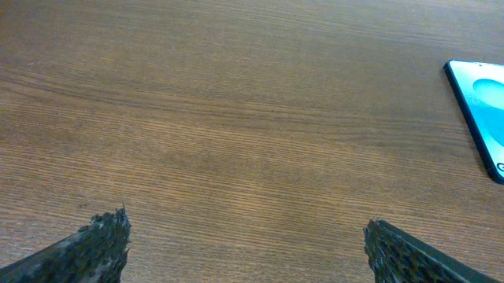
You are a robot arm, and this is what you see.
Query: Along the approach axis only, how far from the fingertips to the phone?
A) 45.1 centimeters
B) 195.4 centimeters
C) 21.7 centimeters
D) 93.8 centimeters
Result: C
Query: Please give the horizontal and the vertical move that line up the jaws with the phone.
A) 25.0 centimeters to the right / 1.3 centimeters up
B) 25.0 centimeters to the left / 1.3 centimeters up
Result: A
